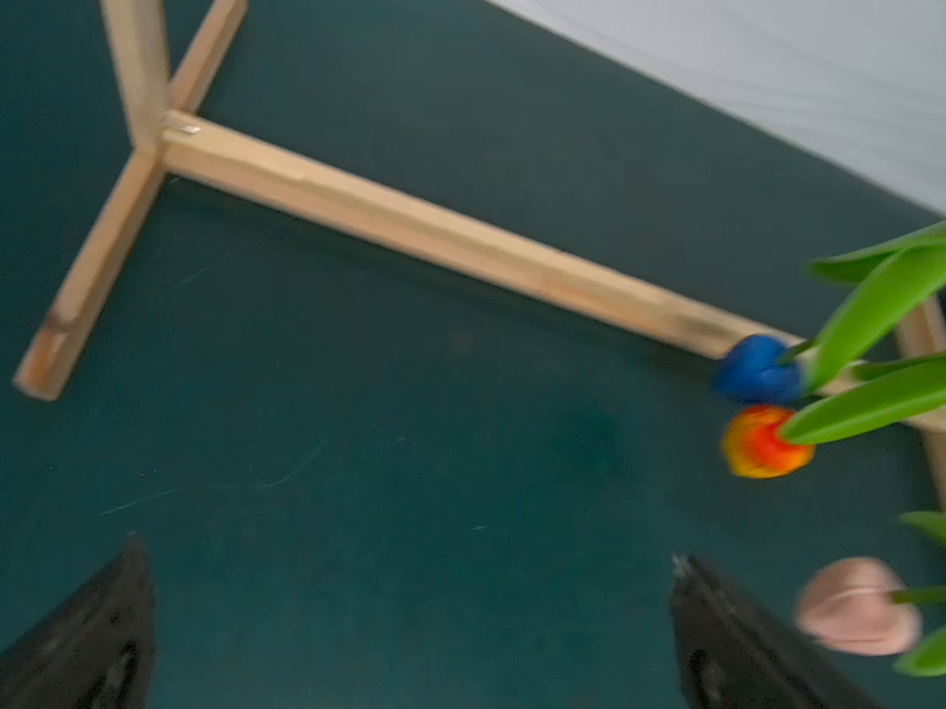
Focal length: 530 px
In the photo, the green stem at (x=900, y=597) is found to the right of the gripper.
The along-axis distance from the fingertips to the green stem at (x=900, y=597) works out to 8.2 cm.
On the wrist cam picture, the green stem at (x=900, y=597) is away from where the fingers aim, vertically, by 12.4 cm down.
